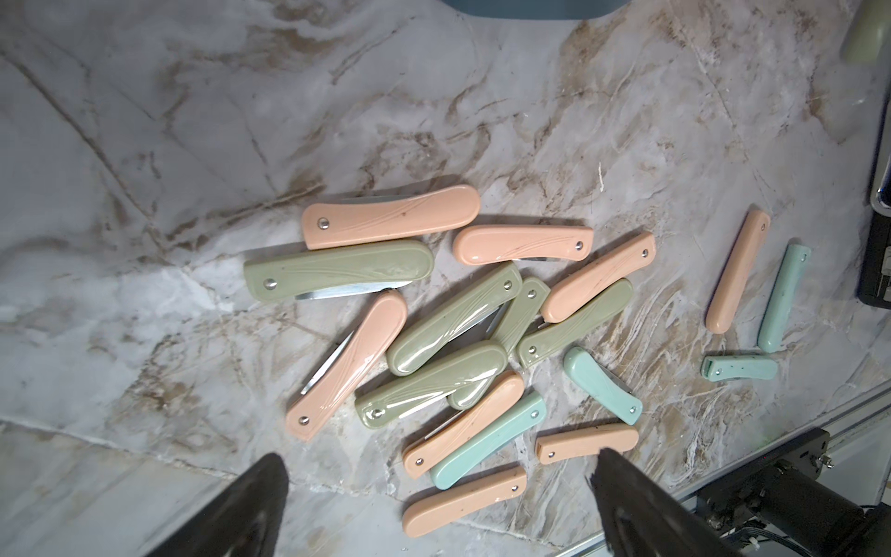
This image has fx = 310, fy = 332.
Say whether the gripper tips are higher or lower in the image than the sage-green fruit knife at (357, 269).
lower
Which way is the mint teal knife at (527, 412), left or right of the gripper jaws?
right
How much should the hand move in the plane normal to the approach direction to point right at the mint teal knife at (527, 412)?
right 6.3 centimeters and down 8.9 centimeters
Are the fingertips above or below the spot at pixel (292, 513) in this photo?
above
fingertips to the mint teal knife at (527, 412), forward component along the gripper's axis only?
10.2 centimeters
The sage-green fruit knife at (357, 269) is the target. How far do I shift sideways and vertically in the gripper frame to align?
left 4.5 centimeters and up 2.0 centimeters
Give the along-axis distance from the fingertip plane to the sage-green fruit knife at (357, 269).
9.4 centimeters
